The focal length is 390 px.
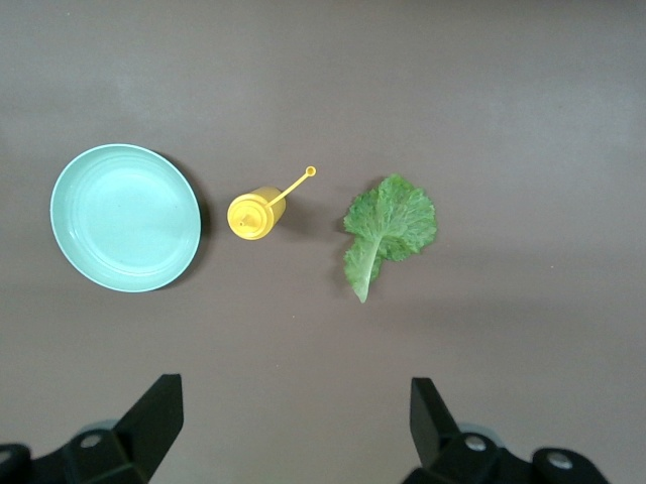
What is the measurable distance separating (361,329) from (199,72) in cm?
41.7

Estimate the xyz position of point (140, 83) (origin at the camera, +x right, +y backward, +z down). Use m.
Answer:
(-0.240, -0.504, -0.209)

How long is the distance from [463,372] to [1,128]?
0.734 metres

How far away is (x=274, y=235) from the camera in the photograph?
0.547m

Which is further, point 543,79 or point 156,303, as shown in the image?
point 156,303

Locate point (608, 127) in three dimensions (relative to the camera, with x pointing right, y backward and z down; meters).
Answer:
(0.379, -0.519, -0.156)

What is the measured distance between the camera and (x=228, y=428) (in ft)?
1.998

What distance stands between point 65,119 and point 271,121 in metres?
0.273

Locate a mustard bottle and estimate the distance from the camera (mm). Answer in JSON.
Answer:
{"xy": [257, 214], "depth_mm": 386}

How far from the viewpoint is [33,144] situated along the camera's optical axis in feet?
1.704

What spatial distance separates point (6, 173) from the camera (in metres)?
0.527

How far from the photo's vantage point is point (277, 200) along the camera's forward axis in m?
0.394

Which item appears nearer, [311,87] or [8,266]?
[311,87]

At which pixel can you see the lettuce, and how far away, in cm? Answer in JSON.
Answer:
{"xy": [387, 229], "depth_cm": 52.3}

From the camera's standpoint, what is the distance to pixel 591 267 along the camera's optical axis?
22.00 inches

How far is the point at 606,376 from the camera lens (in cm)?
59.5

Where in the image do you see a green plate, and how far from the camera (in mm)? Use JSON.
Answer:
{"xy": [126, 216], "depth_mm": 534}

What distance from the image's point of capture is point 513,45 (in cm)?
49.7

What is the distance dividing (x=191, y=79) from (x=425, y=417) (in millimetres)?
508
